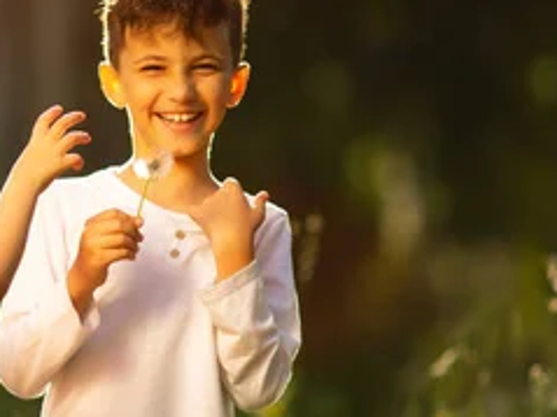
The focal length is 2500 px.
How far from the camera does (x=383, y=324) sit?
1323cm

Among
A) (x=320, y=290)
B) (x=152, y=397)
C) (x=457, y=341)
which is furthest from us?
(x=320, y=290)

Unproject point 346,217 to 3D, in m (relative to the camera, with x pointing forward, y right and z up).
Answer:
(14.21, 0.38, -0.05)

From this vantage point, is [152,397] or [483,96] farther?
[483,96]

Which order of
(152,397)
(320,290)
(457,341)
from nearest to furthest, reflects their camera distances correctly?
(152,397)
(457,341)
(320,290)

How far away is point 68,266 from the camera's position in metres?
4.08

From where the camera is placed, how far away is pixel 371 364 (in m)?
11.6

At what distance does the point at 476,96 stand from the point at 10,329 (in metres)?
9.84

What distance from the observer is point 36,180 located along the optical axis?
3.91 m

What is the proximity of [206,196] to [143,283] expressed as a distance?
0.60 ft

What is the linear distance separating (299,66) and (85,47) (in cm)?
122

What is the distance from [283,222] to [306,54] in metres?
9.41

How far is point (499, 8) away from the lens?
13.4 meters

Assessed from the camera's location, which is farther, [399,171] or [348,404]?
[399,171]

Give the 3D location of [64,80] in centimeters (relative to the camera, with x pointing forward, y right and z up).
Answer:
(1321, -114, 68)

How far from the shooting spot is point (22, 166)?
12.9ft

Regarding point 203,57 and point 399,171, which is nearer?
point 203,57

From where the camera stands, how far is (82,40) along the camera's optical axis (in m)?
13.0

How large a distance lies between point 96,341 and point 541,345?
4364 millimetres

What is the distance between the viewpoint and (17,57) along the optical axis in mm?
12987

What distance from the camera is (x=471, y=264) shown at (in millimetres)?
15081

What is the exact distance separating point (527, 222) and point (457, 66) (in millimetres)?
1277

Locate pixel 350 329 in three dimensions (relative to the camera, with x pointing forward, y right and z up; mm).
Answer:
(12864, 370, -622)
